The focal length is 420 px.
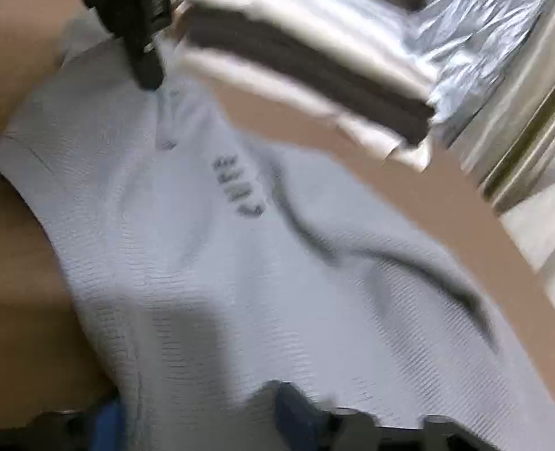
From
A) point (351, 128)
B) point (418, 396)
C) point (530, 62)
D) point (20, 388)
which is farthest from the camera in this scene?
point (530, 62)

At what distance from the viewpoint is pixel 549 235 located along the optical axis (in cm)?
78.8

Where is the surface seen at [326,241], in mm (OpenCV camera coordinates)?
(26, 8, 222)

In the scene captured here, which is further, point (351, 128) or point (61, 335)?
point (351, 128)

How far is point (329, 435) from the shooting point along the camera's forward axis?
0.306ft

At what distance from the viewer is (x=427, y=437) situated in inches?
3.21

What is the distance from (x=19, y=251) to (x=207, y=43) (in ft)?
1.30

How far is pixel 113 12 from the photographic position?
165 millimetres

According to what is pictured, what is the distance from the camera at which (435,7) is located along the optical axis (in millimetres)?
1046

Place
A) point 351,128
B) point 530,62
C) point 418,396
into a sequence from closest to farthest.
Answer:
point 418,396 → point 351,128 → point 530,62

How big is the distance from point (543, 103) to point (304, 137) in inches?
41.84

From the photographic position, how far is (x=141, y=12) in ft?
0.52

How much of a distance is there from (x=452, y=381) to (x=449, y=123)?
1.14m

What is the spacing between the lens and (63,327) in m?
0.14

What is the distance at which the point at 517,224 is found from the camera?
33.82 inches

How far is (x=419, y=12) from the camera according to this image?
1.06 meters

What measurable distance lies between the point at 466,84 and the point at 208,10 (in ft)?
3.02

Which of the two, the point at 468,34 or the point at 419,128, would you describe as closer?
the point at 419,128

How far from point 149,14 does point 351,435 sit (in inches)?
6.63

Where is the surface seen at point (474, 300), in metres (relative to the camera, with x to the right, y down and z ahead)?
(0.118, 0.039, 0.234)

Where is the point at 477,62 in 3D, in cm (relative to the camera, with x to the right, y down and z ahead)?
(58.1, -47.5, 107.0)

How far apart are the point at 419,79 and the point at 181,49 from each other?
29.6 cm

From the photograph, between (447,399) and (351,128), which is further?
(351,128)
